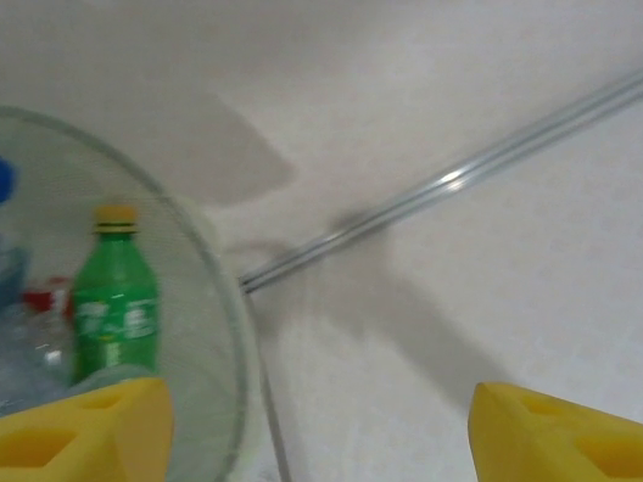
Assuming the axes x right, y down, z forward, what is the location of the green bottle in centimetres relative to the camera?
[-14.2, 2.1, 33.8]
